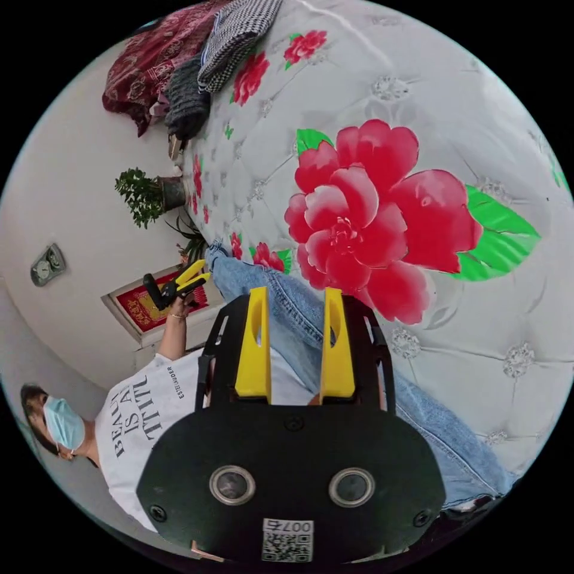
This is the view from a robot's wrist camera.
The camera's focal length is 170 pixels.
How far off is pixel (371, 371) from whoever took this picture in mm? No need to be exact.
65 mm

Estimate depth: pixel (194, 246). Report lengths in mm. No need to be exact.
1318 mm

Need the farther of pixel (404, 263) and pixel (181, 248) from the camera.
pixel (181, 248)

